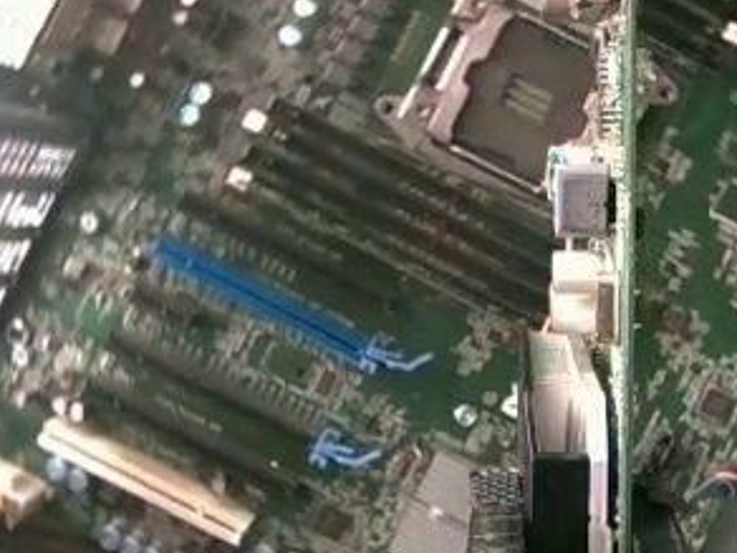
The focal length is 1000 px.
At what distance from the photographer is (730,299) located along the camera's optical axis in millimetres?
376

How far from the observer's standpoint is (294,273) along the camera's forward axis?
0.396 m

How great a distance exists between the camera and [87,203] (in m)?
0.408

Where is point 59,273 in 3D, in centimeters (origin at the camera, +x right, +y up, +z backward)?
(-11.9, 0.2, -41.1)

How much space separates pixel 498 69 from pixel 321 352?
13.0 centimetres

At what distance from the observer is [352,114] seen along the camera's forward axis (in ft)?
1.280

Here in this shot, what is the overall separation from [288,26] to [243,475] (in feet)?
0.575

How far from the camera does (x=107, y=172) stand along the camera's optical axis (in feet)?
1.332

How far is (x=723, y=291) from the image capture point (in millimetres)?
377

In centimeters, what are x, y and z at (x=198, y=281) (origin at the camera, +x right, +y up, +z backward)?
(-6.5, -0.1, -40.3)

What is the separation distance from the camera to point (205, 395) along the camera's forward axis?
40.5 cm

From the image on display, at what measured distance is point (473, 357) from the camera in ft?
1.282

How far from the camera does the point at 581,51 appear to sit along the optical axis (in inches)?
14.77

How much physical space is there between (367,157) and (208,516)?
149mm

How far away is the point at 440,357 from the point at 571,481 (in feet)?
0.874

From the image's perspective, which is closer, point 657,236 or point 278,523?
point 657,236

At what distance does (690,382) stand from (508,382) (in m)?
0.072

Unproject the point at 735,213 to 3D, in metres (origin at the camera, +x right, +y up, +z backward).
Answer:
(0.144, 0.024, -0.374)

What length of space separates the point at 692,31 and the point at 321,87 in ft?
0.481
